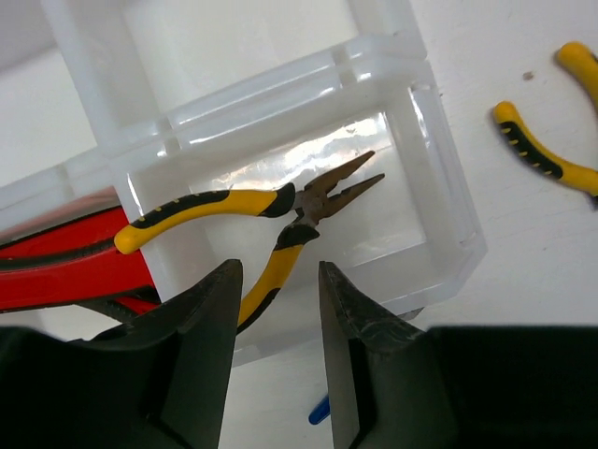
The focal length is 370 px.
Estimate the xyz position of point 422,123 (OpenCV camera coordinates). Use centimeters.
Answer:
(7.3, -5.9, 20.5)

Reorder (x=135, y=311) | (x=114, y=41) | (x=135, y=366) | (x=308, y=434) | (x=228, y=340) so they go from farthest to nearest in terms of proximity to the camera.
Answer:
(x=308, y=434)
(x=135, y=311)
(x=114, y=41)
(x=228, y=340)
(x=135, y=366)

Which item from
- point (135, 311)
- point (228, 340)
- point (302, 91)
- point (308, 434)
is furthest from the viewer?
point (308, 434)

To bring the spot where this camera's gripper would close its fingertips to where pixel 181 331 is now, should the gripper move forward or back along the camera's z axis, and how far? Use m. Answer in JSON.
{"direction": "back", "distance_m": 0.073}

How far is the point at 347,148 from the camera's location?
24.8cm

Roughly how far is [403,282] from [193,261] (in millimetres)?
122

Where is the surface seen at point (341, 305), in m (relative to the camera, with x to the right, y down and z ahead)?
(0.013, 0.020, 0.095)

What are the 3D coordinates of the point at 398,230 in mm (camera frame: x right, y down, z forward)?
(73, 2, 252)

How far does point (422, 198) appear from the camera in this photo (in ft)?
0.772

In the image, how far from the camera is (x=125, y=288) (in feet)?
0.763

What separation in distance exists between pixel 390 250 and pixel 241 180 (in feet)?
0.375

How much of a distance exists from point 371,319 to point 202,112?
13.1 centimetres

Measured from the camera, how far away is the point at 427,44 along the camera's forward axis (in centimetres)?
23.6

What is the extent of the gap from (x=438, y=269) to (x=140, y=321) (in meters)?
0.171

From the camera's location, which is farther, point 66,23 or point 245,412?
point 245,412

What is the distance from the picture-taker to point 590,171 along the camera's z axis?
8.89 inches

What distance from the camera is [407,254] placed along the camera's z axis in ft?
0.815

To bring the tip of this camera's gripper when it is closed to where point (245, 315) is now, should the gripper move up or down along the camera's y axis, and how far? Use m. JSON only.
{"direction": "down", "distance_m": 0.028}

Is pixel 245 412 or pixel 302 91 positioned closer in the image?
pixel 302 91

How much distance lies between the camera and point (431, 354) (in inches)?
1.47

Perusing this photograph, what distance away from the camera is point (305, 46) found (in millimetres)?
242

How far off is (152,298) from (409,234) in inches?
7.02

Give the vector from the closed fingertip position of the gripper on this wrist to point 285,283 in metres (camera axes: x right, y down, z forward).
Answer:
(0.001, 0.023, 0.113)

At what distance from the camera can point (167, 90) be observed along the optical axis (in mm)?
253

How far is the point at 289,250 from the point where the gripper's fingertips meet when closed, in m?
0.052

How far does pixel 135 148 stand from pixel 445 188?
168 millimetres

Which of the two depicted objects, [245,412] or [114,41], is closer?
[114,41]
